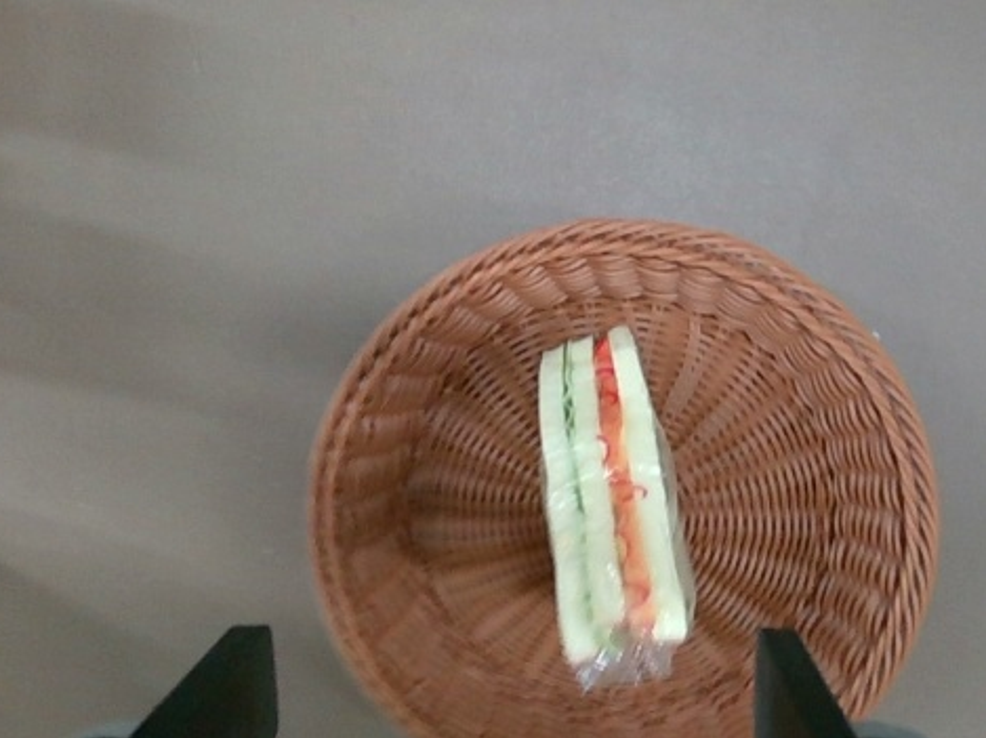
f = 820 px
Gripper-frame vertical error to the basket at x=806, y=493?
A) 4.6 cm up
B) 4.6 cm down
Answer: B)
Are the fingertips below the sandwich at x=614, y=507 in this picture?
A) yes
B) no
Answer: A)
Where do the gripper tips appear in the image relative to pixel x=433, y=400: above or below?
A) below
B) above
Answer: A)
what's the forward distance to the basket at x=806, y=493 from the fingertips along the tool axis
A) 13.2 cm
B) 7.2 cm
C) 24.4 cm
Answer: C)
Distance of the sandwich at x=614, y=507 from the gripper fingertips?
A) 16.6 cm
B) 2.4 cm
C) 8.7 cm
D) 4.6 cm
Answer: A)
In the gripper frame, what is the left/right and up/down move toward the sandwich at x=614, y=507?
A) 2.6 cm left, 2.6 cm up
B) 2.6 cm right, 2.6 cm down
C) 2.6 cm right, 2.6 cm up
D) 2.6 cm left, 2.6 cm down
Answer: B)
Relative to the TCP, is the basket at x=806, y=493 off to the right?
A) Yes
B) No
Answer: A)
